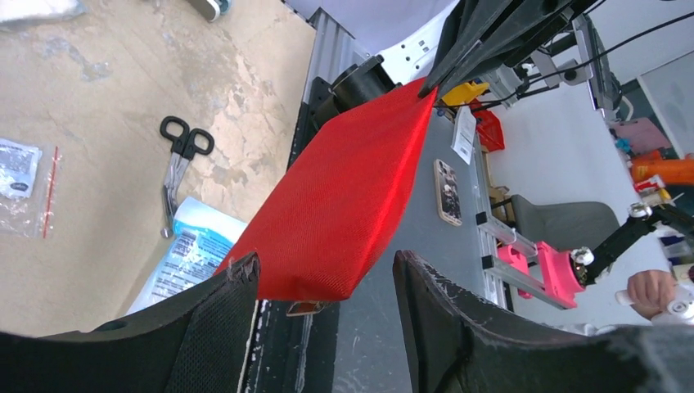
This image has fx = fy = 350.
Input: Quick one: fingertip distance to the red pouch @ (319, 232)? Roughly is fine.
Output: approx 0.02 meters
